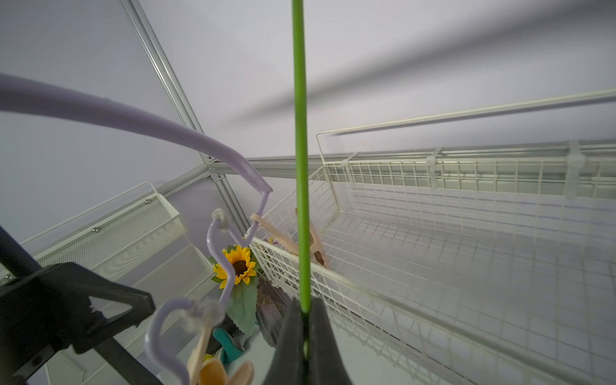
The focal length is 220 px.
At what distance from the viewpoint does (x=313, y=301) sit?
0.290 ft

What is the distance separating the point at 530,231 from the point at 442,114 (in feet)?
0.446

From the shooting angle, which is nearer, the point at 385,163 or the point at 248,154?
the point at 385,163

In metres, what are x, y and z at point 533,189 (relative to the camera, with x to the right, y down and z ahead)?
(0.185, 0.002, 0.174)

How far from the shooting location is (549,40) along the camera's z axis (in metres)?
0.149

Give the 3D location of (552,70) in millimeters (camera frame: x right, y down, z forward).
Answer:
(178, -78, 155)

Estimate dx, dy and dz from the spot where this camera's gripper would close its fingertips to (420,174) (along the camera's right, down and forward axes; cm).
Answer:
(12.1, -6.4, 13.2)

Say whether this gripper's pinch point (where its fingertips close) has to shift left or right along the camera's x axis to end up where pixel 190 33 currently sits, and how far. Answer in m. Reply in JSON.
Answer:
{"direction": "left", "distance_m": 0.233}

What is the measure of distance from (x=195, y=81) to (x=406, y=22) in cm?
49.5

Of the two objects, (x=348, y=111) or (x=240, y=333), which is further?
(x=240, y=333)

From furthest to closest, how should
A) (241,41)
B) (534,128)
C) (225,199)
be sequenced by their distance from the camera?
(225,199) > (241,41) > (534,128)

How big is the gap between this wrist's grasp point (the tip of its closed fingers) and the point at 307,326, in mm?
15

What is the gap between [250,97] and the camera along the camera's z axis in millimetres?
403

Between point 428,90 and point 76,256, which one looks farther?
point 76,256

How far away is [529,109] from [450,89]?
0.059 meters

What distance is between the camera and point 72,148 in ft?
1.581

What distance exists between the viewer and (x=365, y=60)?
0.232 meters

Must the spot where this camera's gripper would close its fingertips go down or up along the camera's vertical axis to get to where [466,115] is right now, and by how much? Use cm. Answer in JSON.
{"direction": "up", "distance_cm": 11.3}

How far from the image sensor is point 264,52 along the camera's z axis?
325mm

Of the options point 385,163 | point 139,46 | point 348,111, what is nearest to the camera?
point 385,163

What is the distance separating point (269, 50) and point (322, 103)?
111mm

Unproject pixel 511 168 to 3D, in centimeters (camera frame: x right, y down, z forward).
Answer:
(16.8, -1.4, 17.5)

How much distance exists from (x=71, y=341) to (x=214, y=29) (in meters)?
0.427

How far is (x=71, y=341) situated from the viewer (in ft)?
0.537

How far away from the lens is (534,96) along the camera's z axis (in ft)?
0.546

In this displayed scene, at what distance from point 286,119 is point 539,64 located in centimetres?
28.9

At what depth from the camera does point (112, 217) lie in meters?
0.519
